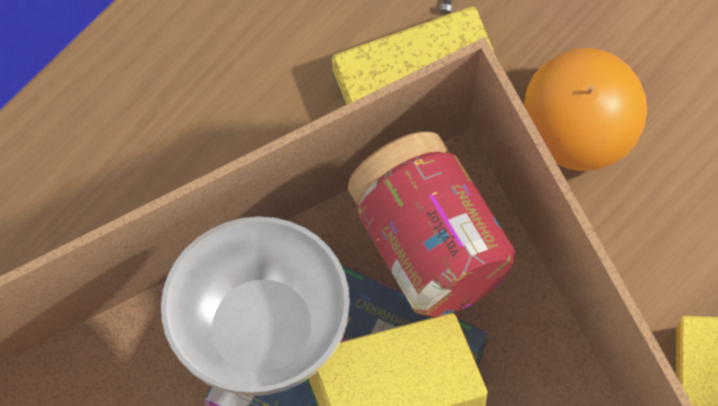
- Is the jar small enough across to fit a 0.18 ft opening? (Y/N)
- N
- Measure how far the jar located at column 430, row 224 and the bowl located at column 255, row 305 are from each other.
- 0.4 ft
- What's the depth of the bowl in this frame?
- 5.5 ft
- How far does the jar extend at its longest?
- 0.4 ft
